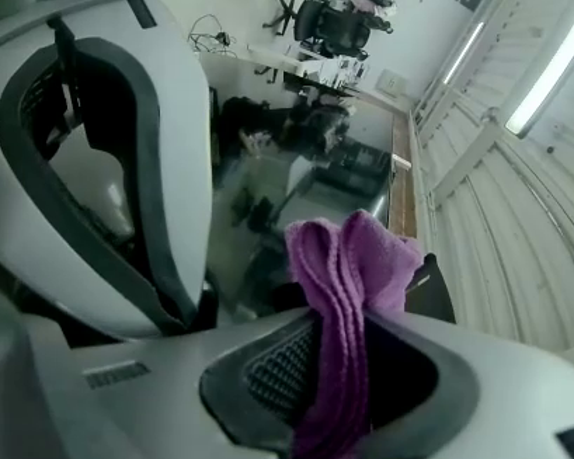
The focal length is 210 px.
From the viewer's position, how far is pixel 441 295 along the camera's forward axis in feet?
0.723

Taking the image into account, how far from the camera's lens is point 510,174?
3.359 ft

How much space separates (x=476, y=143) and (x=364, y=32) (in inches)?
77.98

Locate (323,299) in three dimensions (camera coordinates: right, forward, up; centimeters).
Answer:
(1.7, 10.0, -3.4)

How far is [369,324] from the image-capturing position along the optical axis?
0.286 feet

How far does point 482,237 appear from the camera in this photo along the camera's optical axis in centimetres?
118.9

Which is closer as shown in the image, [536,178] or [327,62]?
[536,178]

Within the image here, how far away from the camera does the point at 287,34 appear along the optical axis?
2449 mm

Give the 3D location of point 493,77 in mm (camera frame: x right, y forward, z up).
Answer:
(2477, 1444, 1922)

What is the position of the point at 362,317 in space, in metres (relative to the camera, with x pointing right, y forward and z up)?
(0.033, 0.090, -0.041)

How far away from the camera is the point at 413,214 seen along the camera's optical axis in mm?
1813

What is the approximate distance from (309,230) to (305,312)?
0.132 ft

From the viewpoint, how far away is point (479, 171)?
143.5 cm

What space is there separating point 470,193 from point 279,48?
10.567ft

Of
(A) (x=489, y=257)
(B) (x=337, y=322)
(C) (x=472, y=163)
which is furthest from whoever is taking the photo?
(C) (x=472, y=163)

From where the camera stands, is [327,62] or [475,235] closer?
[475,235]

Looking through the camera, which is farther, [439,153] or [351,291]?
[439,153]

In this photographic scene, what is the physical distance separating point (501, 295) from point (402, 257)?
147.2 centimetres

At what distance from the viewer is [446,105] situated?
2552 millimetres

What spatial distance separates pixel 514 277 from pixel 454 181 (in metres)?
1.304

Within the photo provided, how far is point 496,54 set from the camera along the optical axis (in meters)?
1.405

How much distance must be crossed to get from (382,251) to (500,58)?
362.0 cm

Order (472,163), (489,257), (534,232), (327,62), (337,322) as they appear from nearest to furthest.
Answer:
(337,322)
(534,232)
(489,257)
(472,163)
(327,62)
